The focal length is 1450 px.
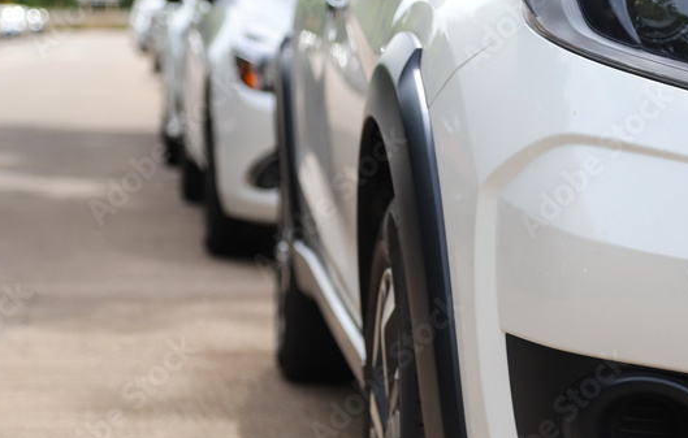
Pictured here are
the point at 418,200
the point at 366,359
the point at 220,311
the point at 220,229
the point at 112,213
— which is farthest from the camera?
the point at 112,213

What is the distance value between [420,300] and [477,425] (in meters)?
0.23

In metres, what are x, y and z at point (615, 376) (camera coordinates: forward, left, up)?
(1.78, -0.34, -0.20)

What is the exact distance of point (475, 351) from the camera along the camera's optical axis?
1.92 meters

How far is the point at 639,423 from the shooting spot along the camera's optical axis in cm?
182

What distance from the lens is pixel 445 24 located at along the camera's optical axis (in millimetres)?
2218

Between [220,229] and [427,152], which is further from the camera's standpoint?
[220,229]

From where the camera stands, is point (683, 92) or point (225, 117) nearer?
point (683, 92)

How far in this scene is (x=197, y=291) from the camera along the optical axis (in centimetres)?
632

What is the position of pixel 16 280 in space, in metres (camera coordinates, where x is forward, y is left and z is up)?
(6.51, 1.44, -0.27)

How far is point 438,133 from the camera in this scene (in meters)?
2.12

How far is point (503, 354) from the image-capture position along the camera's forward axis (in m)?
1.89

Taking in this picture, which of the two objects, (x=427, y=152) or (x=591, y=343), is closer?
(x=591, y=343)

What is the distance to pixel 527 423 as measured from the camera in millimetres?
1873

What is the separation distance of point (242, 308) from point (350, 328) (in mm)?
2867

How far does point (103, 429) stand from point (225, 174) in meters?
2.35

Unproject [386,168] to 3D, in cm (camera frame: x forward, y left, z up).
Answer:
(252, -7, 9)

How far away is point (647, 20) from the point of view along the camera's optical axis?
1.87 metres

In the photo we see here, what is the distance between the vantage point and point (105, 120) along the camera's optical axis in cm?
1734

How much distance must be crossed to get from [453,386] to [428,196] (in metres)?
0.29

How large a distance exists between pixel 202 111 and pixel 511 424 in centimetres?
533

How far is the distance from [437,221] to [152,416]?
8.03 ft

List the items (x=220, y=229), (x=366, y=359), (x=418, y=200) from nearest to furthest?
1. (x=418, y=200)
2. (x=366, y=359)
3. (x=220, y=229)
